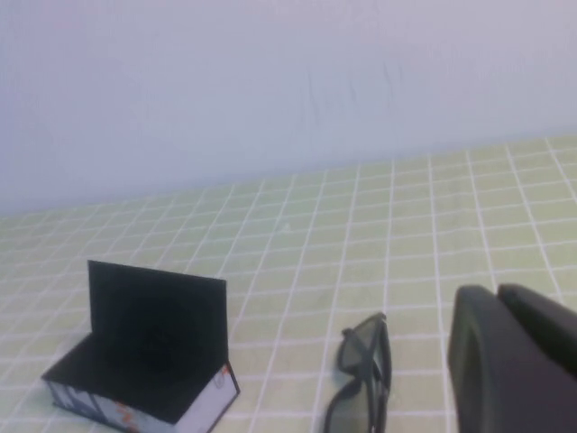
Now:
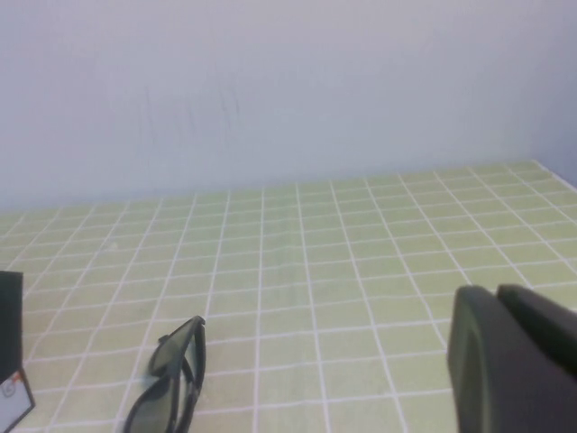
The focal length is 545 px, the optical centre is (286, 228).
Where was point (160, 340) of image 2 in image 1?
[343, 333]
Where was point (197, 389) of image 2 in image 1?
[387, 388]
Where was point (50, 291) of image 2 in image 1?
[237, 275]
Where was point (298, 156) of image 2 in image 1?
[469, 120]
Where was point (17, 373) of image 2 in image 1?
[225, 366]
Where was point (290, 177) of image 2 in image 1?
[459, 143]
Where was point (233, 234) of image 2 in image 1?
[403, 212]
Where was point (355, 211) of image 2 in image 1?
[538, 182]
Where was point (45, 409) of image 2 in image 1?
[249, 396]
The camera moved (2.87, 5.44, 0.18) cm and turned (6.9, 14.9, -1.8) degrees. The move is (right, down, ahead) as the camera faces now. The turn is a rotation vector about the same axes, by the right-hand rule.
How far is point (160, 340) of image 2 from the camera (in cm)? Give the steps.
Match in image 1: (343, 333)
Lens distortion: small
Without the rotation = (343, 333) rotated by (-6.9, -14.9, 1.8) degrees = (195, 404)
Parallax in y = 404 − 340 = 64 px
Pixels from centre = 404 − 228 = 176 px
Depth = (focal length × move down − pixels from centre × move ahead) / parallax = (545 × 5.44 − 176 × 0.18) / 64 = (2964.8 − 31.68) / 64 = 2933.12 / 64 = 45.8 cm
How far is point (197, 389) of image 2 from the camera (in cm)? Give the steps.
Match in image 1: (387, 388)
Lens distortion: small
Without the rotation = (387, 388) rotated by (-6.9, -14.9, 1.8) degrees = (239, 461)
Parallax in y = 461 − 389 = 72 px
Pixels from centre = 461 − 228 = 233 px
Depth = (focal length × move down − pixels from centre × move ahead) / parallax = (545 × 5.44 − 233 × 0.18) / 72 = (2964.8 − 41.94) / 72 = 2922.86 / 72 = 40.6 cm
